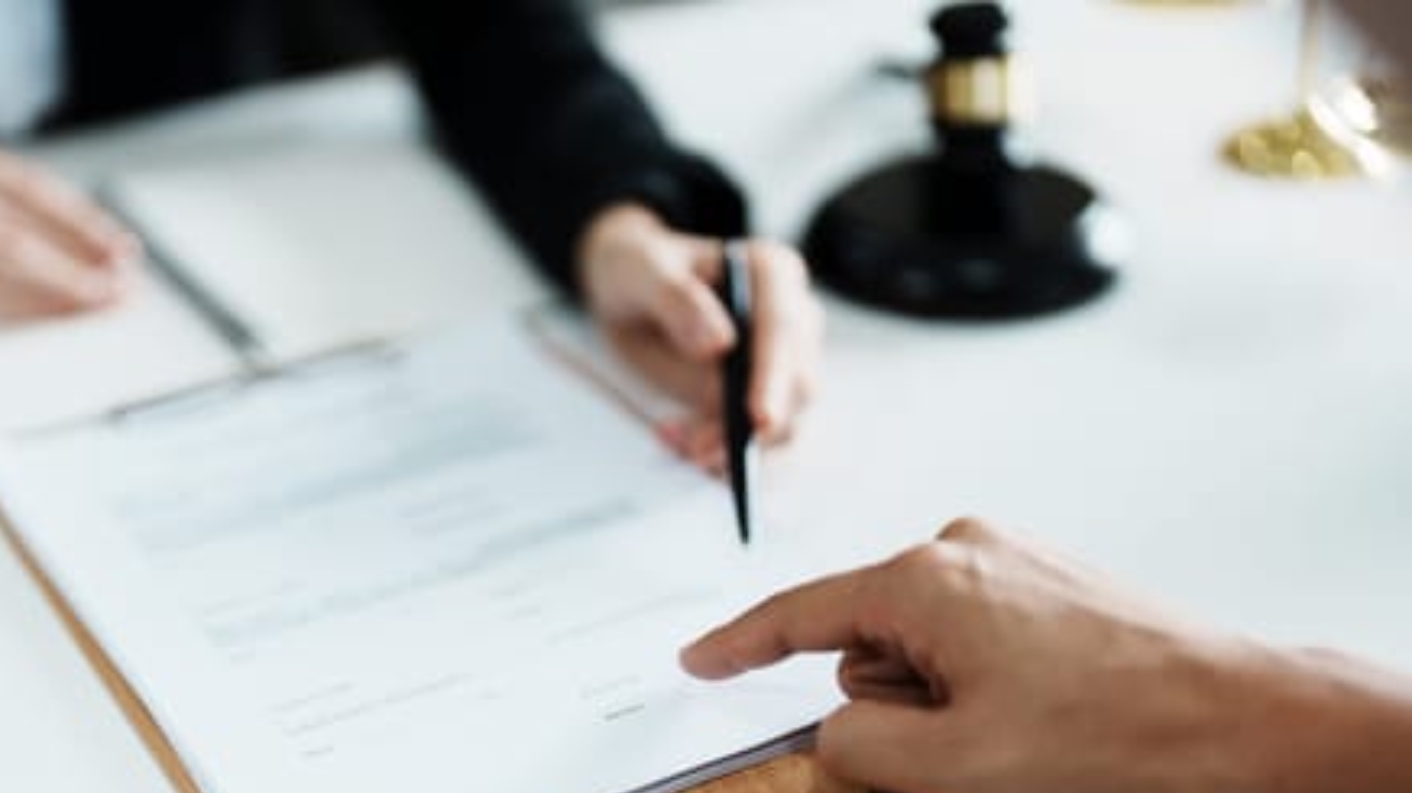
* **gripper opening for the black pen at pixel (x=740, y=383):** 0.4 inches
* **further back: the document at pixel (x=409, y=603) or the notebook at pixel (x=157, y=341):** The notebook
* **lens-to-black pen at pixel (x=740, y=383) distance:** 43.1 inches
